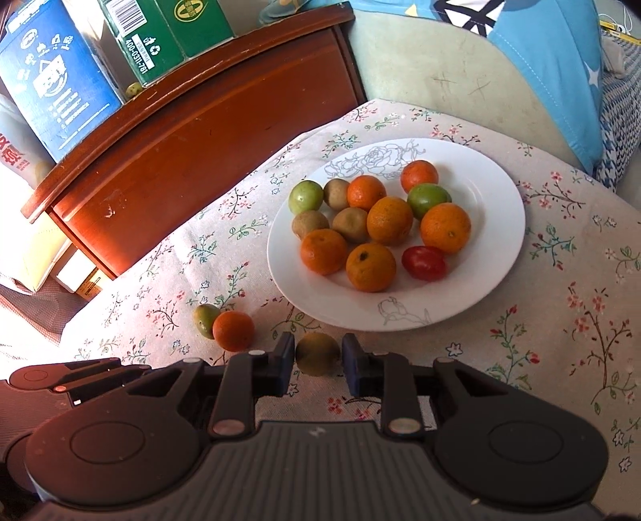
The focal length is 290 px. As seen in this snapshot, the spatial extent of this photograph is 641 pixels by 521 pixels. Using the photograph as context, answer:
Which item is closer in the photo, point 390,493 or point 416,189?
point 390,493

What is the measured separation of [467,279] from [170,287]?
0.884 feet

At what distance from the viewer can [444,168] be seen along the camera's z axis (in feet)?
0.763

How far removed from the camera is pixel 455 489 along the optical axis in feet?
0.121

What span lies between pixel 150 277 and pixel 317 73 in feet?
1.088

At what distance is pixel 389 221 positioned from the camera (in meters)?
0.189

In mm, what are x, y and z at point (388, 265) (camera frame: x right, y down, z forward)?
(44, -2, 176)

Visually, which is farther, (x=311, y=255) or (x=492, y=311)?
(x=311, y=255)

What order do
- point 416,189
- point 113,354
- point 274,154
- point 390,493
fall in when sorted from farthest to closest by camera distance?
point 274,154
point 113,354
point 416,189
point 390,493

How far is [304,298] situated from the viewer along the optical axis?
198mm

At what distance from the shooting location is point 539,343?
0.428 ft

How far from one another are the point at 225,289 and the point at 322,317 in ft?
0.362

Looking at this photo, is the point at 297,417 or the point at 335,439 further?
the point at 297,417

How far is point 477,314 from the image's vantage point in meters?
0.158

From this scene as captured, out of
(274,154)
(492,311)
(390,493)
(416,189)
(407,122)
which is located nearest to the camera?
(390,493)

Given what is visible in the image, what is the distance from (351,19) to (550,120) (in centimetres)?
27.9

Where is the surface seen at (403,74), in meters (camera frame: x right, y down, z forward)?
(0.109, -0.241, 0.301)

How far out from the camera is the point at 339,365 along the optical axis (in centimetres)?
17.2

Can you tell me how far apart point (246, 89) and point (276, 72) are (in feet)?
0.145

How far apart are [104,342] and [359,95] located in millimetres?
470

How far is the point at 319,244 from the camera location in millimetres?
202

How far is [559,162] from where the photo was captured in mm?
185

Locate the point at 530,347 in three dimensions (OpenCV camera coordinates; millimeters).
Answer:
(120, 44, 132)
